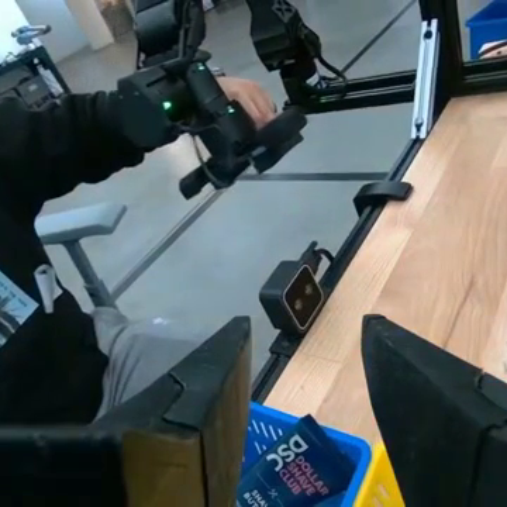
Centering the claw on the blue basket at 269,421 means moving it 0.6 cm to the left and 13.5 cm down.
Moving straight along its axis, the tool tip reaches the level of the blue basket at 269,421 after 12.8 cm.
